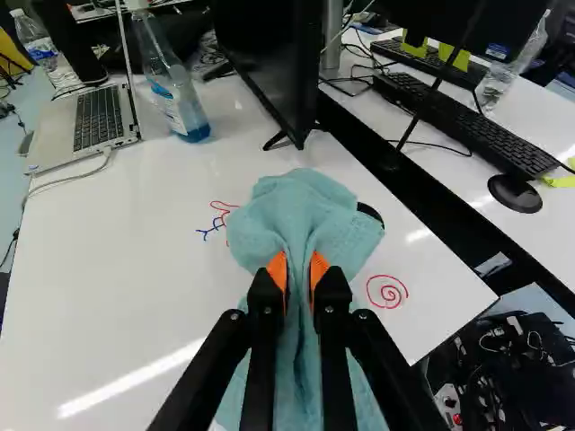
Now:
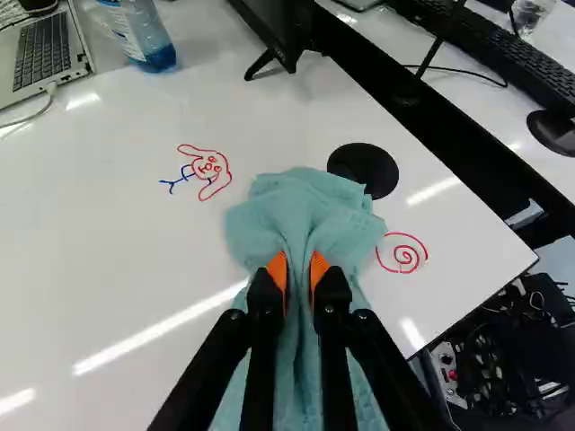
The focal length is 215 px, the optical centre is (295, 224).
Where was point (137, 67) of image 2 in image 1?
[178, 137]
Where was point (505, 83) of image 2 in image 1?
[469, 153]
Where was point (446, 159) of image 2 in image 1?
[425, 213]
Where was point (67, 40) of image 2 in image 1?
[120, 111]
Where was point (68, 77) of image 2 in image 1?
[121, 143]
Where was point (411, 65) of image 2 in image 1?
[393, 140]
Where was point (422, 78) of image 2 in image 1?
[401, 150]
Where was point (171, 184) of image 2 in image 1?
[204, 233]
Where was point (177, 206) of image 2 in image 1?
[209, 251]
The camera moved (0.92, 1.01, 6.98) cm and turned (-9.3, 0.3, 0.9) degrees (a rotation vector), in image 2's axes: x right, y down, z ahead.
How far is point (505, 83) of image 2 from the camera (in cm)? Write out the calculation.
Same point in image 1: (469, 153)
Lens distortion: too large to triangulate
Depth by eye ≈ 33.3 cm
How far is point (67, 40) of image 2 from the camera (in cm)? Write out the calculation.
Same point in image 1: (120, 111)
Lens distortion: too large to triangulate
Depth by eye ≈ 39.1 cm
